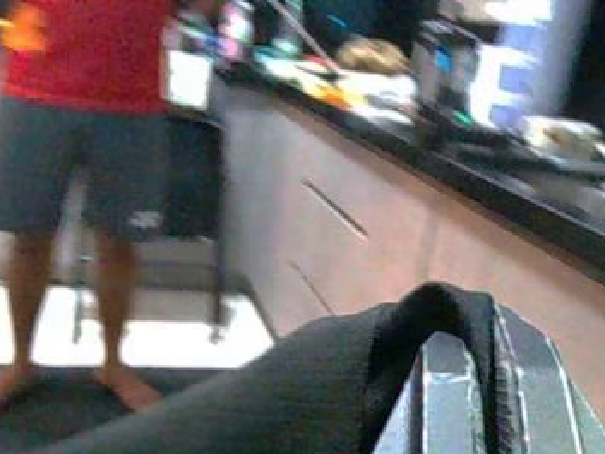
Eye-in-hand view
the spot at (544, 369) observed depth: 7.8 centimetres
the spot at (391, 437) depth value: 7.6 centimetres
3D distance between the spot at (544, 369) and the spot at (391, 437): 2.0 centimetres
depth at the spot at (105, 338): 142.3 centimetres
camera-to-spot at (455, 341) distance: 8.7 centimetres
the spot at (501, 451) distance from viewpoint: 7.1 centimetres
